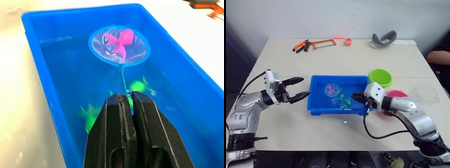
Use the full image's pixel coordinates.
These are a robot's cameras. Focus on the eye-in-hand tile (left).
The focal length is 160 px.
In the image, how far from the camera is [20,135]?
204 mm

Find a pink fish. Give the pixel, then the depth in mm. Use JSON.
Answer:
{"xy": [120, 41], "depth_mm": 198}

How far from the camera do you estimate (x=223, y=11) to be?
558 millimetres

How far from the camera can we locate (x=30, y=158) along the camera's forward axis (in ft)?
0.622

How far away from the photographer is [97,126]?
6.4 cm

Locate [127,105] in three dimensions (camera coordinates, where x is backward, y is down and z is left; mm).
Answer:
(-75, 10, -8)

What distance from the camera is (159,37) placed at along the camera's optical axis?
0.266 m

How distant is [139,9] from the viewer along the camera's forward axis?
28.4 centimetres

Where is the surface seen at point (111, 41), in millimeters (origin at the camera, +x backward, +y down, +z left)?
(-199, -55, 1)

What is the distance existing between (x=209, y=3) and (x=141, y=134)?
70.4 cm

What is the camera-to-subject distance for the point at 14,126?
209 mm

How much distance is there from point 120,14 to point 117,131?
0.862 feet

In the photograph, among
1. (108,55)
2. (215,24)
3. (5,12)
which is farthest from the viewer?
(215,24)

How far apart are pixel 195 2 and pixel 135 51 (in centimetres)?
51.6

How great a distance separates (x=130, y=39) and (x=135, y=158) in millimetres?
166

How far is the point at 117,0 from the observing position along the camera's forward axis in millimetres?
471

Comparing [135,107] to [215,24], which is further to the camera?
[215,24]

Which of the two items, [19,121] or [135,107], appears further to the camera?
[19,121]
